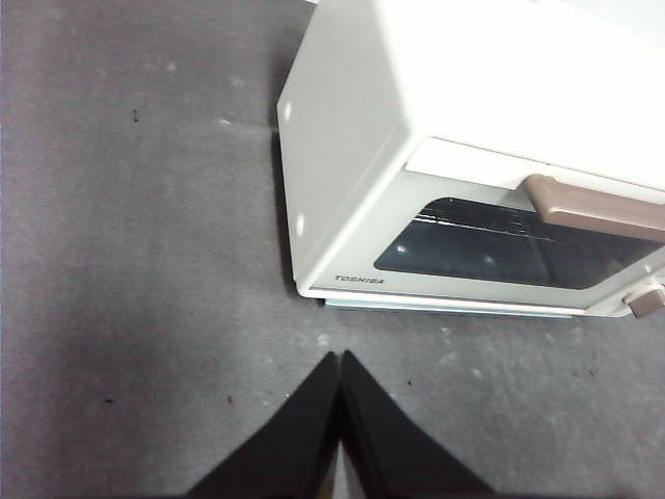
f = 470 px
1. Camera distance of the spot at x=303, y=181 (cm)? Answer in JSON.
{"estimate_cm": 36.7}
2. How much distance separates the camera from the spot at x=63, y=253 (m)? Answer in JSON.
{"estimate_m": 0.331}
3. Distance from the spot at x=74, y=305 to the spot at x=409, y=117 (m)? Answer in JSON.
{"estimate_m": 0.247}
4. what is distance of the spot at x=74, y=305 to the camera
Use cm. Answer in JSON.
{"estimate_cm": 31.4}
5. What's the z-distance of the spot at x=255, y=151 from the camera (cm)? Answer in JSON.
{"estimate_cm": 45.9}
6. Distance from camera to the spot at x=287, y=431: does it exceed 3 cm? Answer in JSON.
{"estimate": true}
